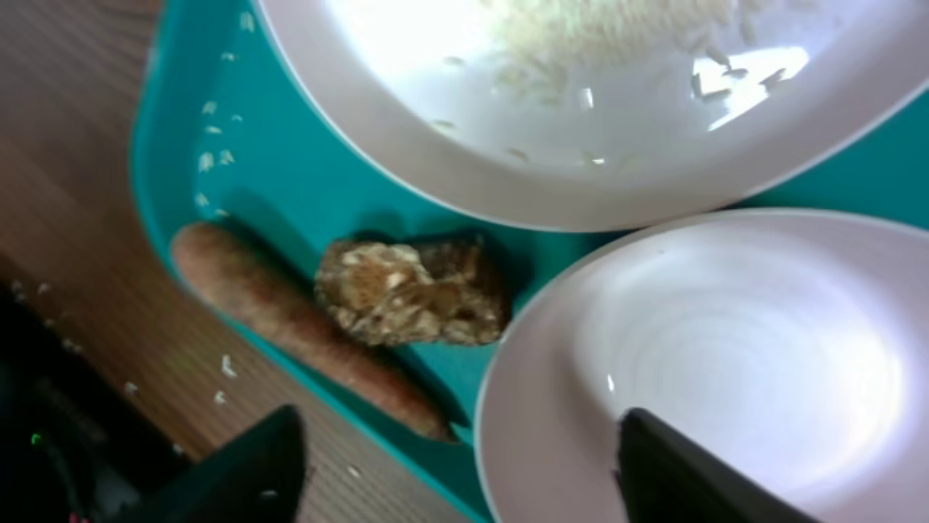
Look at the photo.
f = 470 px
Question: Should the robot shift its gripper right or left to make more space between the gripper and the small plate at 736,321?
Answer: Left.

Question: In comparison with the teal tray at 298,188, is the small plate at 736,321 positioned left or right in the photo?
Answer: Right.

